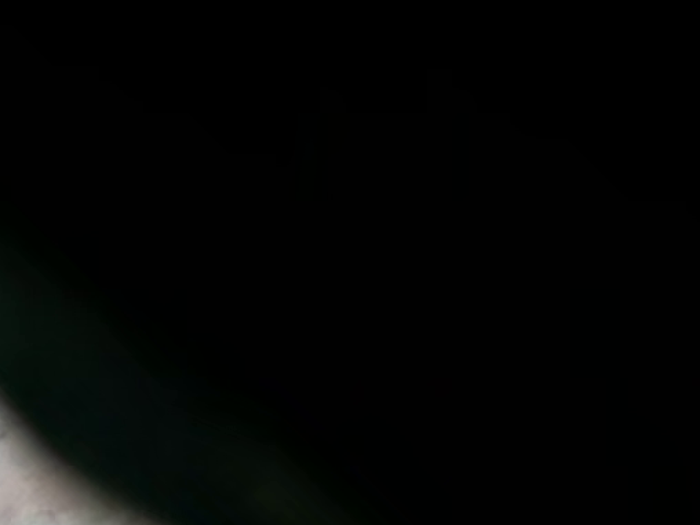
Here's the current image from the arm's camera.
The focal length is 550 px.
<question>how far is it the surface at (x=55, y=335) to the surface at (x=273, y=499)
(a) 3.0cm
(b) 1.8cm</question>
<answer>a</answer>
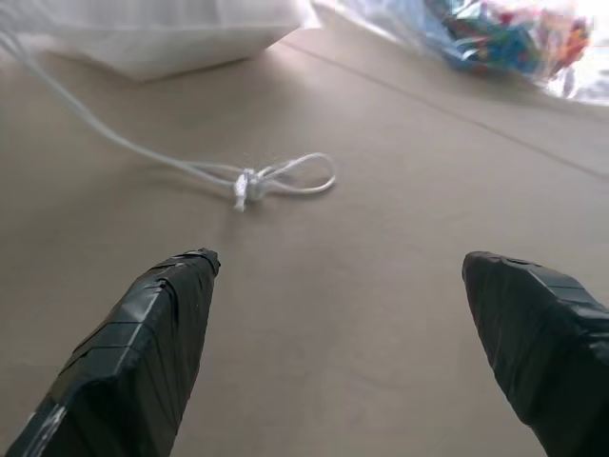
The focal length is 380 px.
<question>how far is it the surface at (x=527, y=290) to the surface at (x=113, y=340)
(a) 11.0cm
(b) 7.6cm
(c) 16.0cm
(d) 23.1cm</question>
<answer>b</answer>
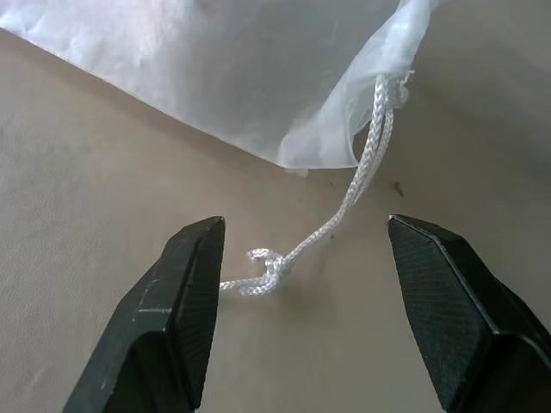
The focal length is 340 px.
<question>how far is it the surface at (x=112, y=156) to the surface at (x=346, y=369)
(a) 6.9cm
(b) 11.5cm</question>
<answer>b</answer>
